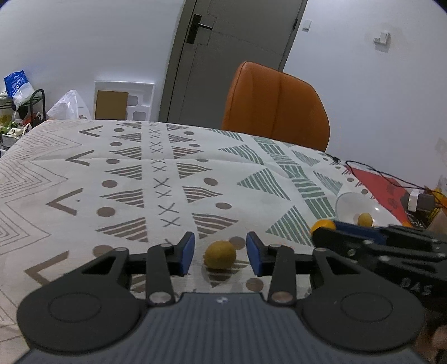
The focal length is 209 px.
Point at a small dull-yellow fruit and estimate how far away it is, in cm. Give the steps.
Position in the image: (220, 254)
Opposite edges: (203, 255), (236, 255)
Span in the image = 236 − 203 = 33 px
Actual span ≈ 2.8 cm
Distance = focal length × actual span ÷ span in the image = 209 × 2.8 ÷ 33 = 17.7 cm
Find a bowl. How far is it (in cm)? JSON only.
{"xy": [352, 201], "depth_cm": 28.2}
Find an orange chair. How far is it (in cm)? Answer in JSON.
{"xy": [275, 108], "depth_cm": 70.4}
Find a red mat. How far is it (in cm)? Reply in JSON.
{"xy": [377, 182], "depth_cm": 52.6}
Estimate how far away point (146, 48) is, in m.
1.160
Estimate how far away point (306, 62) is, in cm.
123.2
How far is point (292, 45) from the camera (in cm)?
134.8
